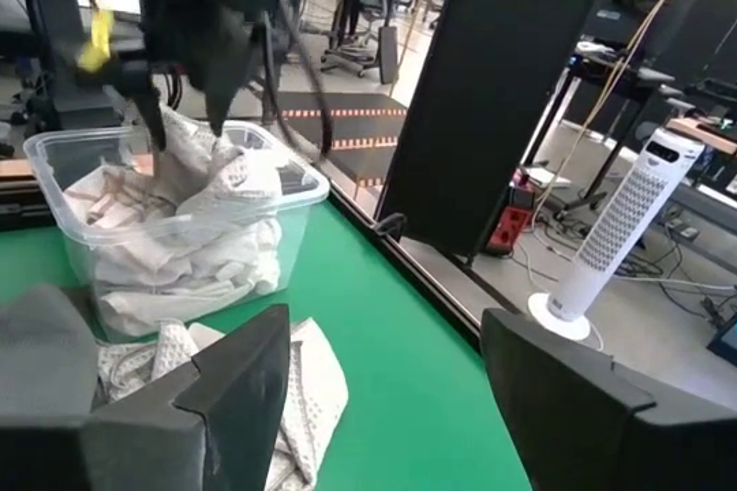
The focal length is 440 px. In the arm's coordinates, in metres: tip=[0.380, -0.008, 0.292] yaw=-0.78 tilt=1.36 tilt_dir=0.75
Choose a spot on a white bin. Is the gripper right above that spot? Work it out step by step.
White bin: pixel (186, 225)
Going straight down, the gripper lands: below the picture
Gap right in the picture ≈ -0.128 m
Gap up in the picture ≈ 0.255 m
Picture right, in the arm's axes = (cos(yaw), sin(yaw)) = (cos(-0.78), sin(-0.78)) = (0.711, -0.703)
Picture up, in the arm's axes = (-sin(yaw), cos(yaw)) = (0.703, 0.711)
Move = gap right × picture right + gap up × picture up = -0.128 × (0.711, -0.703) + 0.255 × (0.703, 0.711) = (0.088, 0.271) m
New position = tip + move = (0.380, -0.008) + (0.088, 0.271) = (0.468, 0.263) m
Distance to move = √(0.088² + 0.271²) = 0.285 m
Lined up (within 0.02 m)? 0.285 ≥ 0.02, so no
